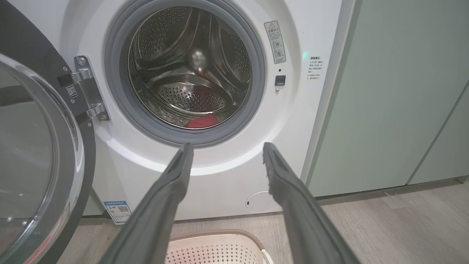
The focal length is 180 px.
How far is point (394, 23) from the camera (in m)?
0.35
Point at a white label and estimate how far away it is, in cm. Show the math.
Position in the image: (272, 28)
Edges: (270, 21), (281, 62)
Size in pixels = √((281 - 270)² + (62 - 21)²) = 42 px
Physical size ≈ 8.0 cm
Distance = focal length · physical size / size in pixels = 180 · 8.0 / 42 = 34.3 cm
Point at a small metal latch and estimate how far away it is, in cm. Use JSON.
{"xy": [82, 77], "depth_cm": 33.9}
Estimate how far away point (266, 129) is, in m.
0.46
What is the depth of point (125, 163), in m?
0.46
